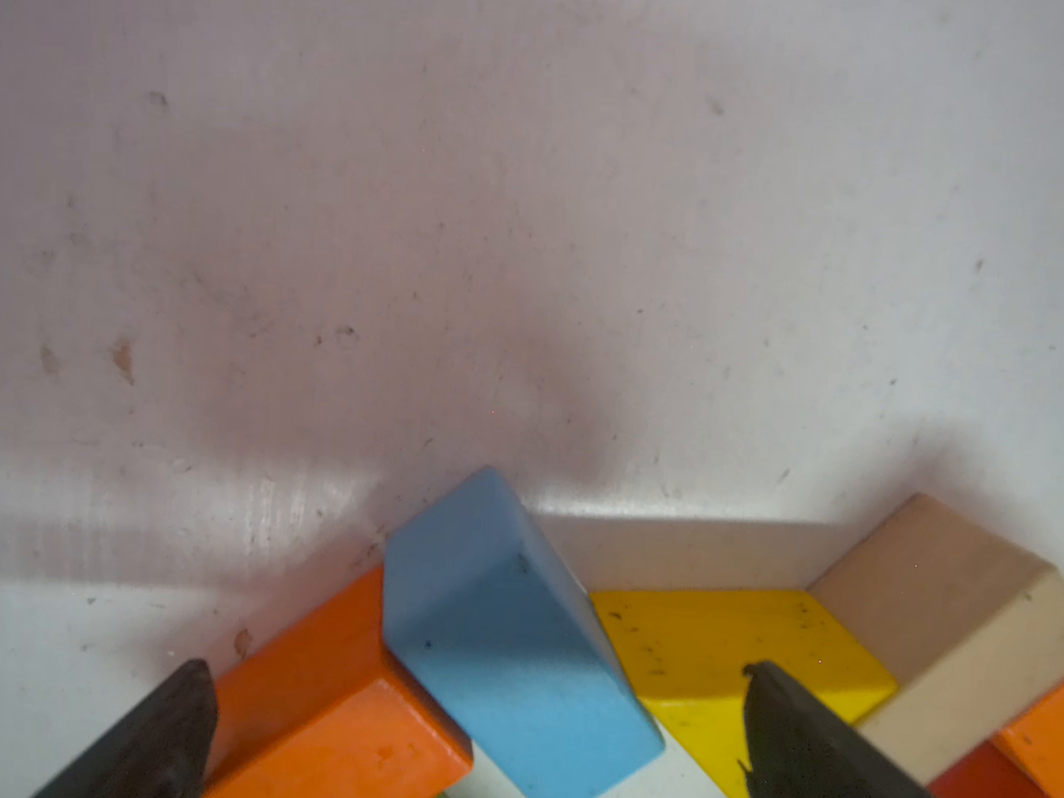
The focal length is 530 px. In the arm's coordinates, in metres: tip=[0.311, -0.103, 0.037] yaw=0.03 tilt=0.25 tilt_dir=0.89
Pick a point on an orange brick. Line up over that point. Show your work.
Orange brick: pixel (335, 749)
Where the gripper would land: (472, 690)
Error right in the picture ≈ -0.024 m
Error up in the picture ≈ -0.007 m
Picture right, in the arm's axes = (cos(yaw), sin(yaw)) = (cos(0.03), sin(0.03)) = (1.000, 0.030)
Picture up, in the arm's axes = (-sin(yaw), cos(yaw)) = (-0.030, 1.000)
Move = error right · picture right + error up · picture up = -0.024 · (1.000, 0.030) + (-0.007) · (-0.030, 1.000) = (-0.024, -0.008) m
Target = tip + move = (0.311, -0.103) + (-0.024, -0.008) = (0.287, -0.111) m
Length of the move = √((-0.024)² + (-0.008)²) = 0.025 m
Lined up before moving (within 0.02 m)? 0.025 ≥ 0.02, so no
